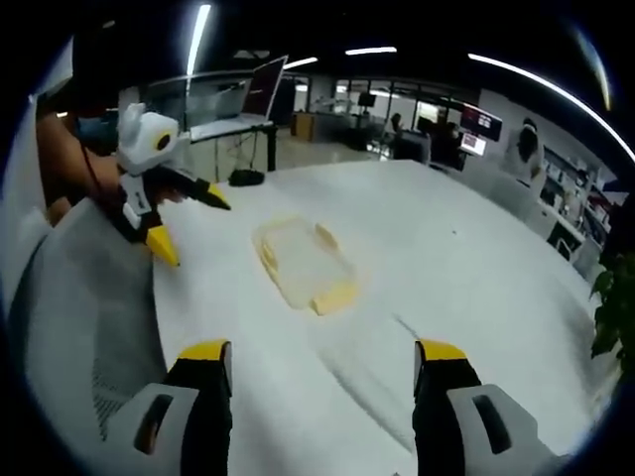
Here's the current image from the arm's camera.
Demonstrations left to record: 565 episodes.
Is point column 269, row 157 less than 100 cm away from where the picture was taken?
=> Yes.
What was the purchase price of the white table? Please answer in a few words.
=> Cannot tell from the photo.
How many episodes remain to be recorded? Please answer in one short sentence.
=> There are 565 episodes left to record.
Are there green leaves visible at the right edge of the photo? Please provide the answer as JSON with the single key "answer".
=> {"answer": "yes"}
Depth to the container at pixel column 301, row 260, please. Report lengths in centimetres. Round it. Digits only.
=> 31
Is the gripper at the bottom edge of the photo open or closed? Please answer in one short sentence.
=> The gripper is open.
